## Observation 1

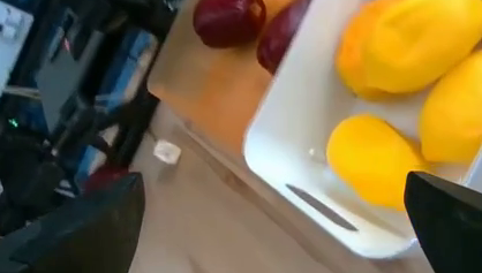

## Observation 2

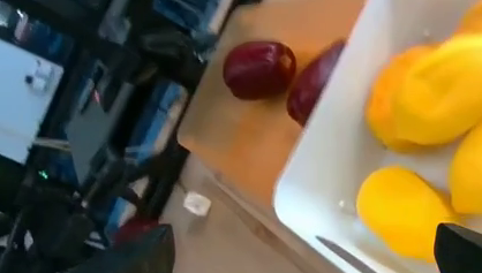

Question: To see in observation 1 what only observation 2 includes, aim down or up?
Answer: Up.

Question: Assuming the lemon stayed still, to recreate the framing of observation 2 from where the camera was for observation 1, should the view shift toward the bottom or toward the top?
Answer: Toward the top.

